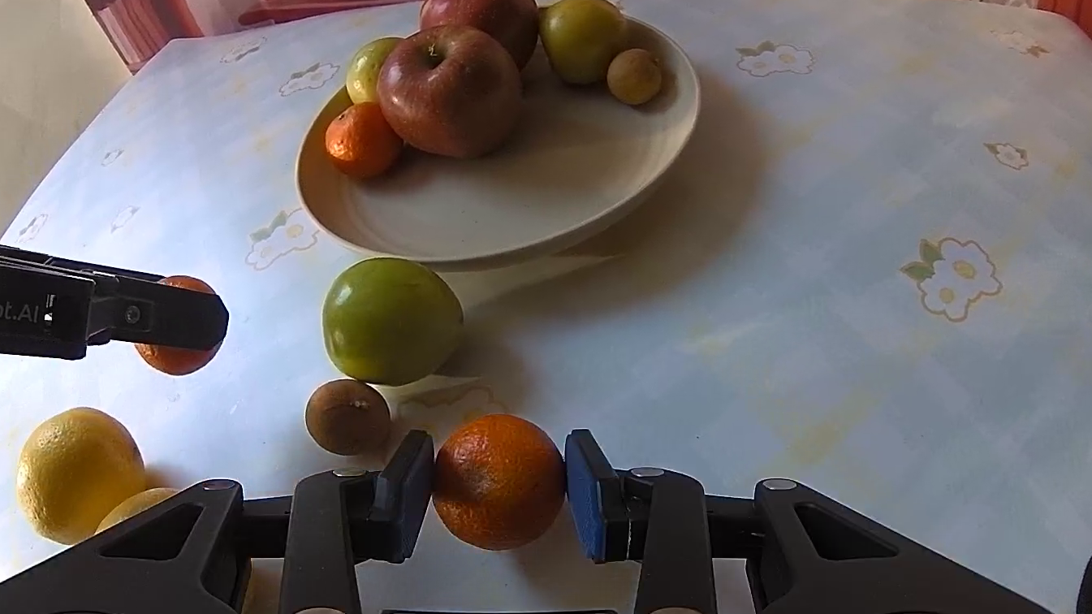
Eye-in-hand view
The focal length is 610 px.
nearer the camera? the green apple at pixel column 394, row 320 or the cream plate
The green apple is closest.
Of the orange at pixel column 497, row 482 and the yellow citrus fruit at pixel column 82, row 464, which sits deeper in the scene?
The yellow citrus fruit is farther.
Quick check: how far is the green apple at pixel column 394, row 320 from the orange at pixel column 497, row 482? Answer in cm.
Around 8.1 cm, point to point.
